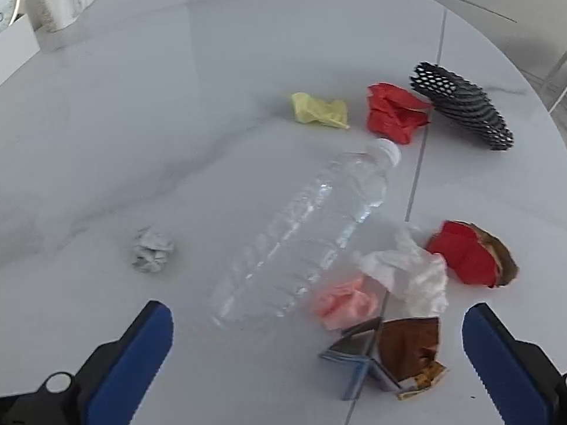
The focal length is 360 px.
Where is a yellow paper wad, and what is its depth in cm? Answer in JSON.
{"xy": [321, 110], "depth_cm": 39.0}
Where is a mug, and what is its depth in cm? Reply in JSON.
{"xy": [52, 4], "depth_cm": 45.9}
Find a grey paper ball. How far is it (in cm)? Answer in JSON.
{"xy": [153, 249], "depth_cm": 28.6}
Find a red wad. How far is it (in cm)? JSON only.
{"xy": [397, 116], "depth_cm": 39.0}
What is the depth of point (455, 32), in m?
0.588
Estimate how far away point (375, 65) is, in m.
0.485
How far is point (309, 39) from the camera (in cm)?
50.8
